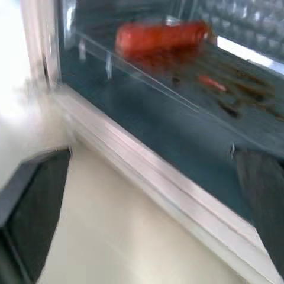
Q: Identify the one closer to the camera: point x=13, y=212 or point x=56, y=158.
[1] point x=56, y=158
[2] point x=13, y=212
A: 2
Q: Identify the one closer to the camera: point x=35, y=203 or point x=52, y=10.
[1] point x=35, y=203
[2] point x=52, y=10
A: 1
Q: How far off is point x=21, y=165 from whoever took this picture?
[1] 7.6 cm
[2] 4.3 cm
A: 1
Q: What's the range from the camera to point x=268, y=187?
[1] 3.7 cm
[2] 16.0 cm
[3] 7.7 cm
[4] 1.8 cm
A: 3
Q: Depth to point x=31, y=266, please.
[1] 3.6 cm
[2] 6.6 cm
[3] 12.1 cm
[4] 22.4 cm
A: 2
